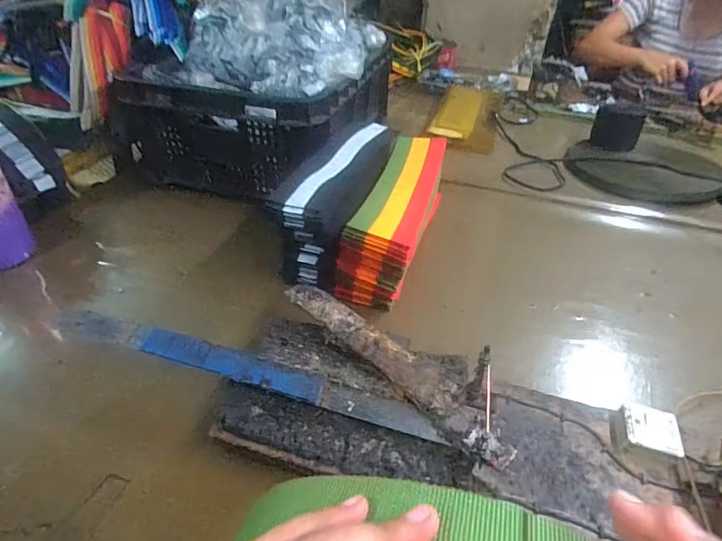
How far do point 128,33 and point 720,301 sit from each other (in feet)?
3.521

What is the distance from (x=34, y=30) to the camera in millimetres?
803

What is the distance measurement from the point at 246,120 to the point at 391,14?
164.4 cm

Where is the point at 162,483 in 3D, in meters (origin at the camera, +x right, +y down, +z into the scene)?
(-0.193, 0.207, 0.433)

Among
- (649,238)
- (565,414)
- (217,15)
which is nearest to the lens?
(565,414)

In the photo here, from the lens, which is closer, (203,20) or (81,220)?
(81,220)

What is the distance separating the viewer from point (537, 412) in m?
0.449

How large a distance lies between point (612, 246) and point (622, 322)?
189 mm

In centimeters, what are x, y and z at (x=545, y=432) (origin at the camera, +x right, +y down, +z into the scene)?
(17.9, 15.7, 43.3)

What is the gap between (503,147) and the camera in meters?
1.010

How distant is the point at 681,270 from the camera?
2.281ft

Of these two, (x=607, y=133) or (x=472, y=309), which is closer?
(x=472, y=309)

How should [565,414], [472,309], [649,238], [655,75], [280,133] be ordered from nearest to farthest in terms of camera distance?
[565,414] → [472,309] → [280,133] → [649,238] → [655,75]

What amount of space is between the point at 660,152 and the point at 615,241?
10.84 inches

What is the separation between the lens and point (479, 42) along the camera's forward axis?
1.619 meters

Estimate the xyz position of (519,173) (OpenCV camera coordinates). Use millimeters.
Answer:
(329, -201, 924)

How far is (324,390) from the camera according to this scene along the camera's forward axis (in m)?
0.423

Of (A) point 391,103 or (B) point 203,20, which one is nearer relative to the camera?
(B) point 203,20

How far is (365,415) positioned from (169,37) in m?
0.814

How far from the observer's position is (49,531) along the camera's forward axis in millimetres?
377

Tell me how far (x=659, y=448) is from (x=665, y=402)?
0.362ft

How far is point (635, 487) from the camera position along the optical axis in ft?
1.301

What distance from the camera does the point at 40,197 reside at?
702 mm
